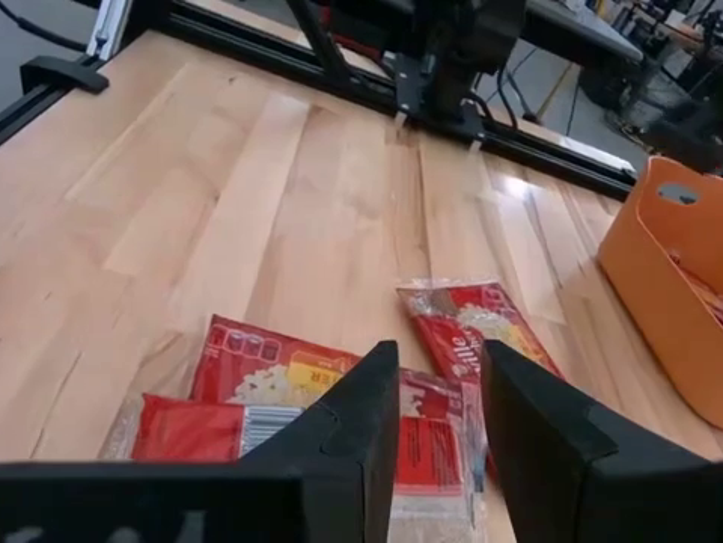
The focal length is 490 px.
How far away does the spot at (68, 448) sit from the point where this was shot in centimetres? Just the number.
23.6
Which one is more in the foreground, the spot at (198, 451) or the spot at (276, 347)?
spot at (198, 451)
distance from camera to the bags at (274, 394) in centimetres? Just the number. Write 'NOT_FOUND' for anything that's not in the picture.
28.5
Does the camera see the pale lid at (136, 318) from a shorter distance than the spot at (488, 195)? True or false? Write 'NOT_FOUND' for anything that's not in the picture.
NOT_FOUND
